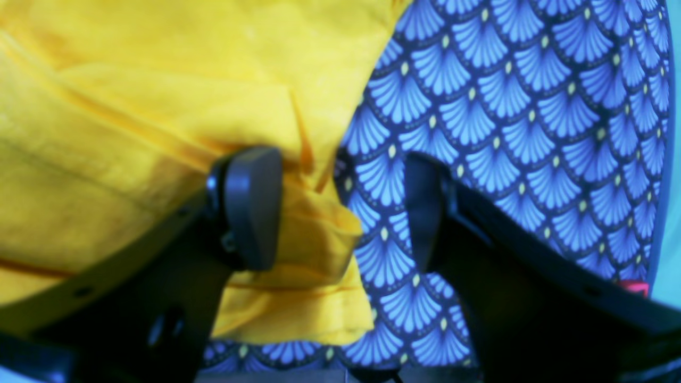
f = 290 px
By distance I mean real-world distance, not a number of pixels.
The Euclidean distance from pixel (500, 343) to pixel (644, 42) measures 21.3 cm.
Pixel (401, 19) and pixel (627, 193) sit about 17.2 cm from each other.
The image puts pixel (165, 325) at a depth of 6.6 cm.
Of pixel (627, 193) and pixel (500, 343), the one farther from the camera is pixel (627, 193).
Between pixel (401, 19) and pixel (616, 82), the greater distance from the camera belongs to pixel (616, 82).
